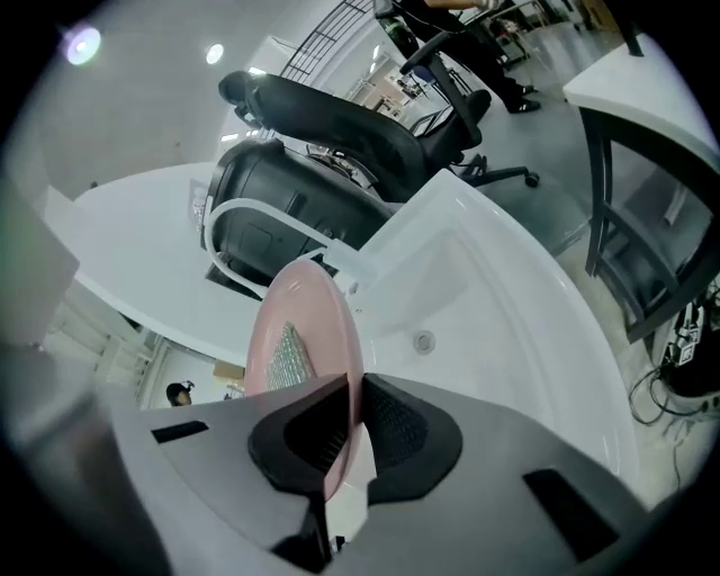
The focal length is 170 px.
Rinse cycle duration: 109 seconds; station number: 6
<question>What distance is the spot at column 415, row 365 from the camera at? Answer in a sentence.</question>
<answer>The spot at column 415, row 365 is at a depth of 379 millimetres.</answer>
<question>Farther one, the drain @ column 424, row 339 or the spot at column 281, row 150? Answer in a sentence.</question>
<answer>From the camera's viewpoint, the farther of the drain @ column 424, row 339 and the spot at column 281, row 150 is the spot at column 281, row 150.</answer>
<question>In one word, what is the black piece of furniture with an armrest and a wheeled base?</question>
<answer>Chair</answer>
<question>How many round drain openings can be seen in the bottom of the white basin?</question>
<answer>One</answer>
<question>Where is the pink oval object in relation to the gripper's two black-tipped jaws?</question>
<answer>Held between them</answer>
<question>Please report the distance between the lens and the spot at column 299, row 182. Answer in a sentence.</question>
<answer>Along the camera's viewing axis, the spot at column 299, row 182 is 545 millimetres out.</answer>
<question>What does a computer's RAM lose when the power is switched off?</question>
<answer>RAM loses the data stored in it when the power is switched off.</answer>
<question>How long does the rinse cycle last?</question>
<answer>The rinse cycle lasts 109 seconds.</answer>
